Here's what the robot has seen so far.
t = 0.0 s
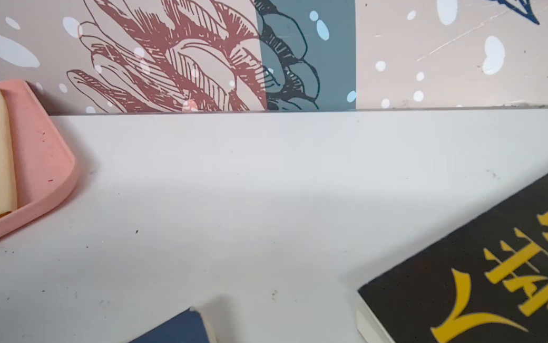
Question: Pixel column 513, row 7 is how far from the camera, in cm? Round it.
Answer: about 22 cm

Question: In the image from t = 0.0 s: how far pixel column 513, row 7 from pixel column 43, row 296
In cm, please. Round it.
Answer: about 29 cm

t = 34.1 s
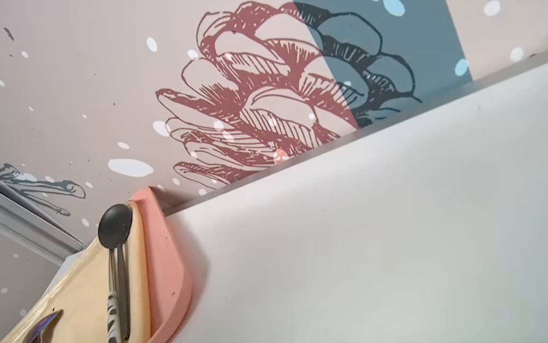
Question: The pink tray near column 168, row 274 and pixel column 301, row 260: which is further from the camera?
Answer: the pink tray near column 168, row 274

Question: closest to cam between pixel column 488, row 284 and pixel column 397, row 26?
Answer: pixel column 488, row 284

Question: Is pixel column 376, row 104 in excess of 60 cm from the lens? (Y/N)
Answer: N

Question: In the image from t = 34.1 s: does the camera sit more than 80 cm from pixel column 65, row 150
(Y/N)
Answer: N

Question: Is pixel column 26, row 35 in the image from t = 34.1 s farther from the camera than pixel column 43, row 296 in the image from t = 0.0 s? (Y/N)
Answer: Y

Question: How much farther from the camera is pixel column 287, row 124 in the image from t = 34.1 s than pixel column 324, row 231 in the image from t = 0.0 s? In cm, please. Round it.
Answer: 15 cm

